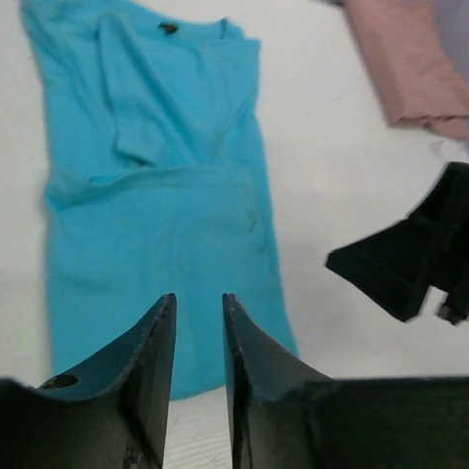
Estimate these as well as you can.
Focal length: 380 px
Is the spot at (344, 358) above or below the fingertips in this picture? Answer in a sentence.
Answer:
In the picture, the spot at (344, 358) is below the fingertips.
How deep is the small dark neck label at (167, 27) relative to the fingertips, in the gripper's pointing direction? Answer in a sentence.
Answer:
To be level with the small dark neck label at (167, 27), the gripper must still advance 381 millimetres.
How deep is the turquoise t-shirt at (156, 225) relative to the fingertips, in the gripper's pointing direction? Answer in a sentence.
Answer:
To be level with the turquoise t-shirt at (156, 225), the gripper must still advance 154 millimetres.
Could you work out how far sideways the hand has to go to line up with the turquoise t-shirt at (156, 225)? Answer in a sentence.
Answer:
Seen from the wrist camera, the turquoise t-shirt at (156, 225) is offset from the fingertips by 48 millimetres left.
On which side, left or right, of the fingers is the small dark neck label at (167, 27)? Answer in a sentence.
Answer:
From the hand's current position, the small dark neck label at (167, 27) is to the left.
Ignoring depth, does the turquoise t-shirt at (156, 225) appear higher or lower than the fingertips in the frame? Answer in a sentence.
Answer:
In the frame, the turquoise t-shirt at (156, 225) appears higher than the fingertips.
